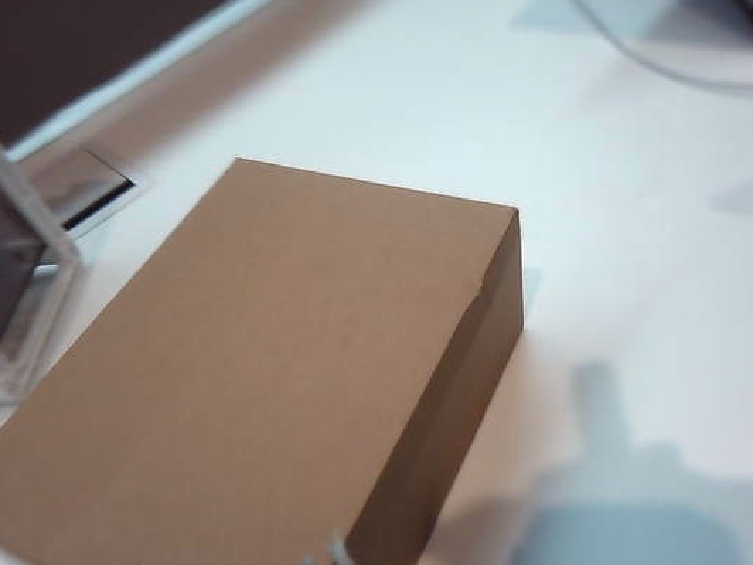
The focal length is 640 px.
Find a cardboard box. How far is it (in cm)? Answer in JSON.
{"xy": [242, 419], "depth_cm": 25.5}
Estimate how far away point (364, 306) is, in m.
0.28
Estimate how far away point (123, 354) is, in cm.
28.7
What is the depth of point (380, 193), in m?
0.33
